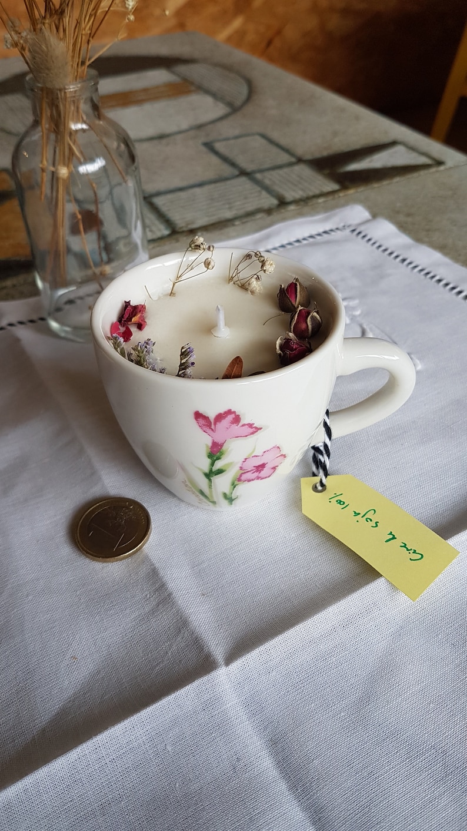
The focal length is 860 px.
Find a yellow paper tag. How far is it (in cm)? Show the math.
Position in the image: (378, 532)
Edges: (302, 479), (440, 573)
Size in pixels = sqrt((440 - 302)^2 + (573 - 479)^2) = 167 px
Actual size: about 5.1 cm
Depth = focal length * actual size / size in pixels = 860 * 5.1 / 167 = 26.3 cm
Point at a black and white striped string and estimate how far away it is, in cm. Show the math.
Position in the image: (322, 457)
Edges: (317, 493), (327, 410)
Size in pixels = sqrt((327 - 317)^2 + (493 - 410)^2) = 84 px
Actual size: about 2.7 cm
Depth = focal length * actual size / size in pixels = 860 * 2.7 / 84 = 27.6 cm
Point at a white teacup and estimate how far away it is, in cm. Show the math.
Position in the image: (238, 410)
Edges: (109, 398), (412, 388)
Size in pixels = sqrt((412 - 109)^2 + (398 - 388)^2) = 303 px
Actual size: about 8.8 cm
Depth = focal length * actual size / size in pixels = 860 * 8.8 / 303 = 25.0 cm
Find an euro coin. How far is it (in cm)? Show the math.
Position in the image: (113, 529)
Edges: (76, 543), (149, 515)
Size in pixels = sqrt((149 - 76)^2 + (543 - 515)^2) = 78 px
Actual size: about 2.4 cm
Depth = focal length * actual size / size in pixels = 860 * 2.4 / 78 = 26.5 cm
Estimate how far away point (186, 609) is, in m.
0.253
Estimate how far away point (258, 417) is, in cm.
24.0
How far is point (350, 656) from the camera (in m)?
0.240
